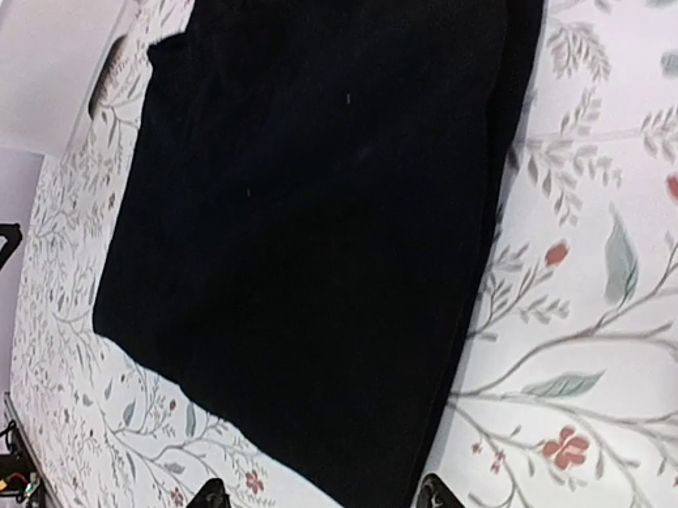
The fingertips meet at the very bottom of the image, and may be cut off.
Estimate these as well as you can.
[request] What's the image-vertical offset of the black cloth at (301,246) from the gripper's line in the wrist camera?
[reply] Up: 1.1 centimetres.
